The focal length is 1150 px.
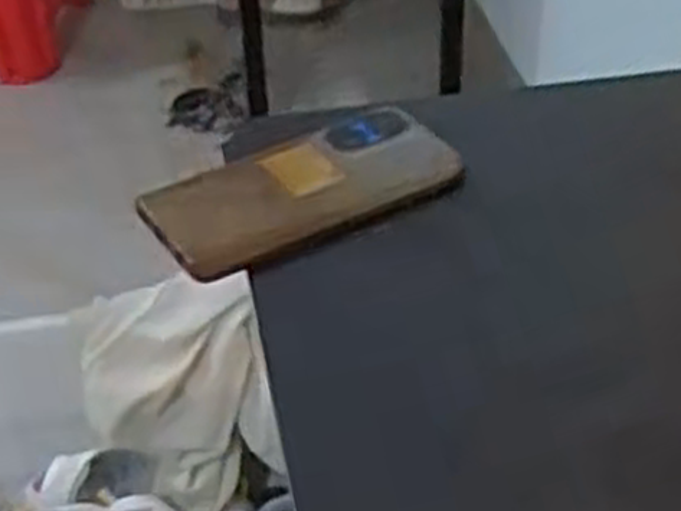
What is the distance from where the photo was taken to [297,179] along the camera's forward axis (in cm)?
62.0

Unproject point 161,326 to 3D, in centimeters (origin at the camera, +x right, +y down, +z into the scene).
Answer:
(-18.2, 7.2, 117.1)

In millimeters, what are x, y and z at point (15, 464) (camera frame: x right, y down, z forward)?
(-358, 229, 1256)

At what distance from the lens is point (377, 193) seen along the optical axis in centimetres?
61.2

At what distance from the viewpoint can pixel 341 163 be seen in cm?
63.0

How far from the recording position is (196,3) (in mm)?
2199

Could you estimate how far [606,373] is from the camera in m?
0.508

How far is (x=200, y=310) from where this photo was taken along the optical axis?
1168mm

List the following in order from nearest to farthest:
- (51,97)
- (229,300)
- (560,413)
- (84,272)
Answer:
(560,413) < (229,300) < (84,272) < (51,97)

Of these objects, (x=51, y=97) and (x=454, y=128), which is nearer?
(x=454, y=128)

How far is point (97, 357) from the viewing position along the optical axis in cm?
116.6

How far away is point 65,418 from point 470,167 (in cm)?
72.6

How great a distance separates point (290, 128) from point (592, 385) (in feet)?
0.817

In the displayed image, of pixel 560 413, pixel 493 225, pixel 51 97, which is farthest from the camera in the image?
pixel 51 97

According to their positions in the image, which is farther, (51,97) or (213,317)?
(51,97)

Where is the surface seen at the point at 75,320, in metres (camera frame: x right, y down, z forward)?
(-0.275, 0.068, 1.199)

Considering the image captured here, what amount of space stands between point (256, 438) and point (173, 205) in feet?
2.239

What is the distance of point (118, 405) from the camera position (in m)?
1.197

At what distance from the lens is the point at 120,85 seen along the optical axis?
195.8cm

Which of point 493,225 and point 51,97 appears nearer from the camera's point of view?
point 493,225

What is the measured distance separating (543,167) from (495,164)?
2.8 cm

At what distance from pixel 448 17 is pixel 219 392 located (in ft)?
3.937
